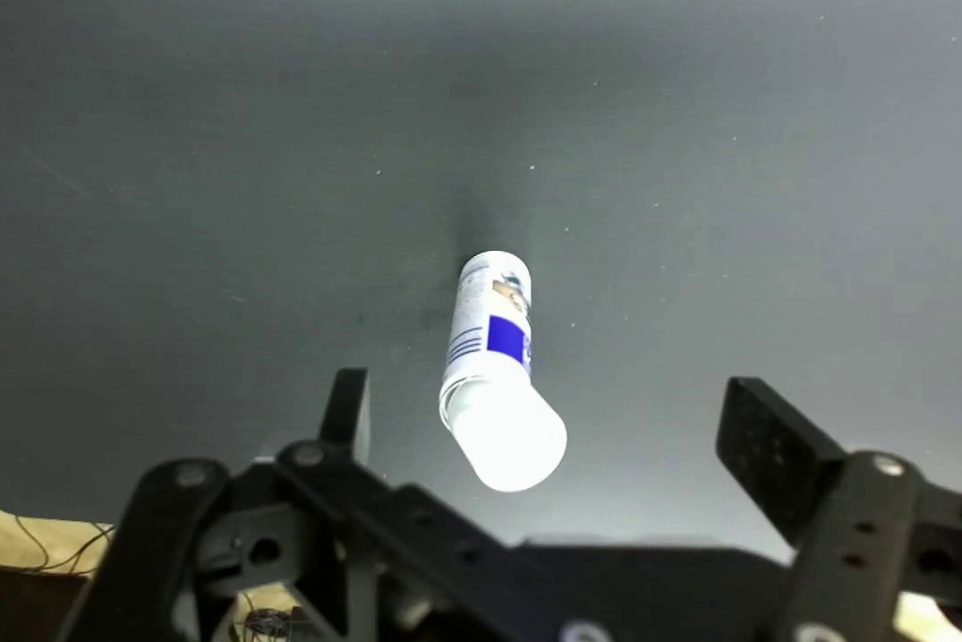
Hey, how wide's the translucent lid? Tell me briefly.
In reality, the translucent lid is 6.1 centimetres wide.

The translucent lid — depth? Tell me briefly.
From the viewpoint of this photo, the translucent lid is 38.9 centimetres away.

